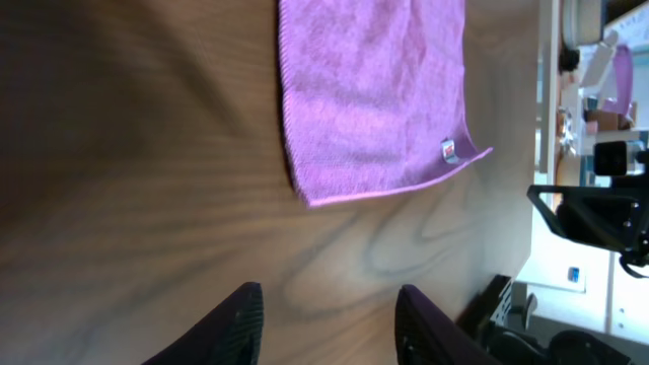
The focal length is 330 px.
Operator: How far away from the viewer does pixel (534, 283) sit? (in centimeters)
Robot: 311.6
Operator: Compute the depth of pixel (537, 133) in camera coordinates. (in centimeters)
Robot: 87.2
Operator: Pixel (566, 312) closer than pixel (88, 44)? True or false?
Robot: false
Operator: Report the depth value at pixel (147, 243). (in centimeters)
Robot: 13.6
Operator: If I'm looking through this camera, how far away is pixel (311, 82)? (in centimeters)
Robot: 20.2
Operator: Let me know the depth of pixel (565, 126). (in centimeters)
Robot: 110.4
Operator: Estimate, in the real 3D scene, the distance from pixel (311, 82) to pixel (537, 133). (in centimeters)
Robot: 88.4
